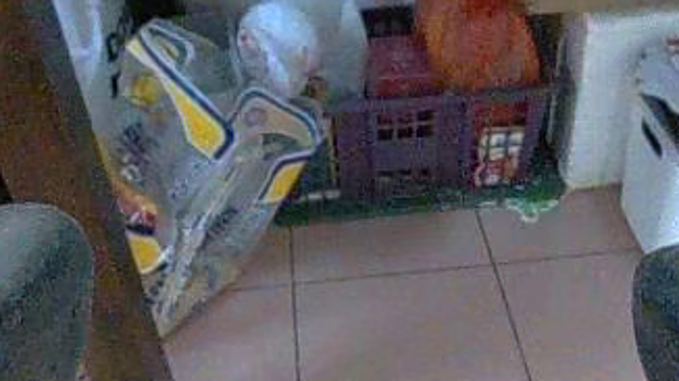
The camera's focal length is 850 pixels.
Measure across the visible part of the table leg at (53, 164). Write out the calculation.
True size ≈ 7.2 cm
Edge pixels: (7, 183), (96, 148)
Size in pixels = √((96 − 7)² + (183 − 148)²) = 96 px
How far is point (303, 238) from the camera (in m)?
1.147
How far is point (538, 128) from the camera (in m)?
1.129
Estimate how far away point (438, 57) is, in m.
1.081
